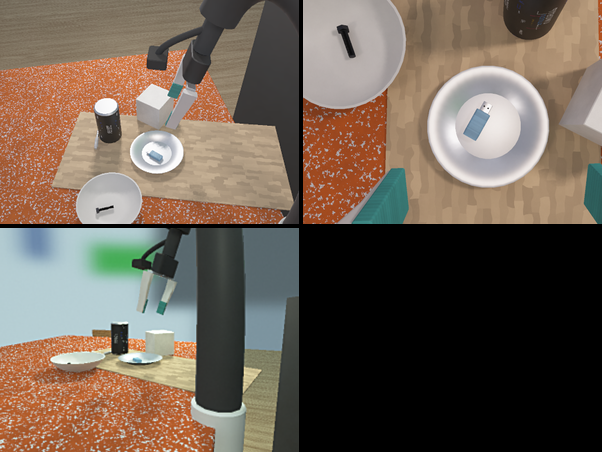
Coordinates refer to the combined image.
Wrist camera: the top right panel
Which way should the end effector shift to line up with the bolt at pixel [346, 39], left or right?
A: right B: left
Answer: B
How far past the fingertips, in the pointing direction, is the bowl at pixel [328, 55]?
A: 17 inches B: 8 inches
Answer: B
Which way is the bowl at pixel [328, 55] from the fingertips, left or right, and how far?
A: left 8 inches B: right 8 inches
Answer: A
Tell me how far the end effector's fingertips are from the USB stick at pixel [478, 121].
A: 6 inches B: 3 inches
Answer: A
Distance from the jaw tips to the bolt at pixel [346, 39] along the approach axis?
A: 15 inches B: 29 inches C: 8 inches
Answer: C
